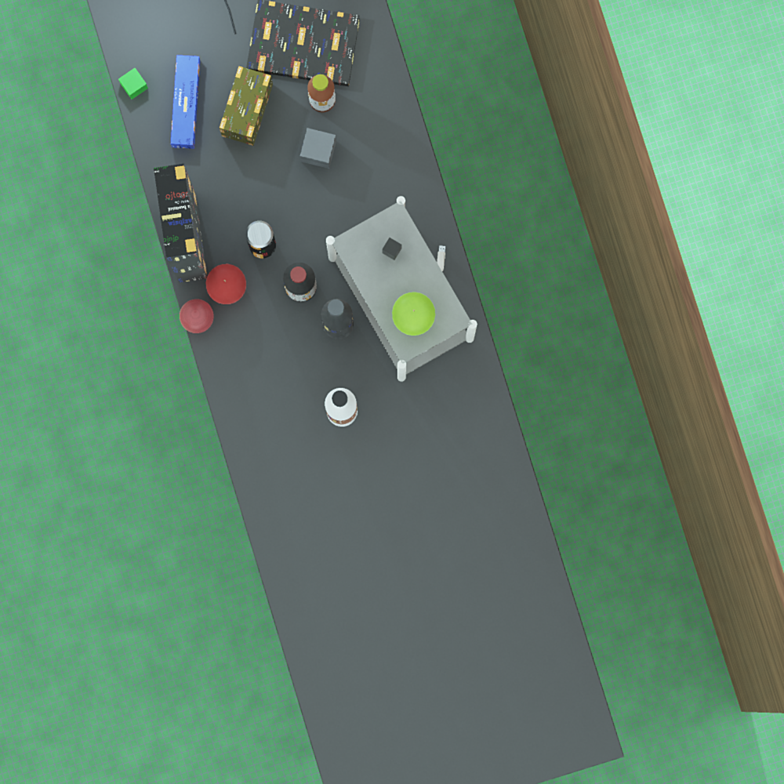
Question: What is the distance between the camera and the block seen at (133, 83)?
(A) 10.6 m (B) 5.4 m
Answer: B

Question: dist the USB stick seen at (441, 257) to the box seen at (246, 106)?
(A) 0.5 m (B) 0.2 m (C) 1.0 m (D) 2.1 m
Answer: A

Question: distance camera pixel (154, 241)
(A) 6.0 m (B) 21.0 m (C) 11.2 m (D) 3.2 m
Answer: A

Question: 3 m: is the USB stick seen at (441, 257) farther than that from the camera?
(A) Yes (B) No
Answer: A

Question: Distance between pixel (453, 316) and pixel (333, 461) please
(A) 0.1 m (B) 0.8 m (C) 0.4 m (D) 0.2 m
Answer: C

Question: Depth of the box seen at (246, 106) from the viewer?
(A) 2.5 m (B) 5.3 m (C) 11.1 m
Answer: B

Question: How far is the can seen at (260, 239) from where the picture was taken?
(A) 3.1 m (B) 5.2 m (C) 1.8 m
Answer: B

Question: If I'm looking through this camera, how far away is pixel (133, 70)?
(A) 1.4 m (B) 10.4 m (C) 2.7 m (D) 5.4 m
Answer: D

